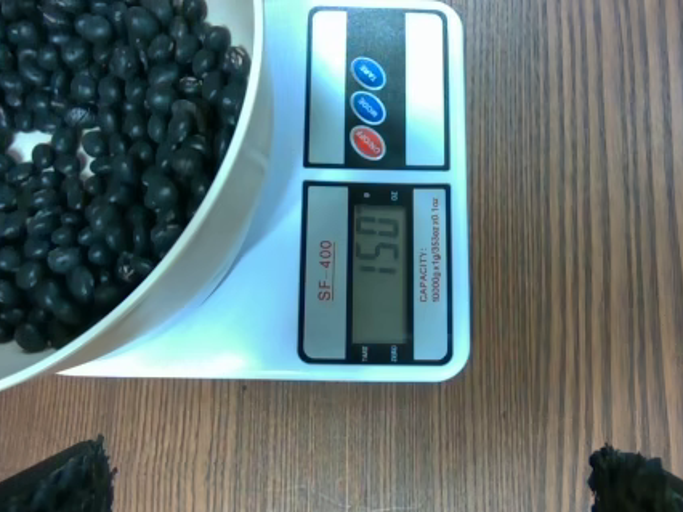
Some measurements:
To aim straight at the display @ 380,219, how far up or down in the gripper's frame should the gripper travel, in centimetres?
up 1.0
How far does the TCP still need to travel forward to reach the level of the scale @ 337,305, in centimetres? Leave out the unit.
9.8
how far left-right is the display @ 380,219 relative to the hand
Measure in centimetres.
right 0.7
teleop check: sideways distance from claw to the scale @ 337,305, in centimetres?
left 0.9
The display @ 380,219: how far in front of the fingers, along the direction the hand points, in centimetres? Leave out the unit.
11.6
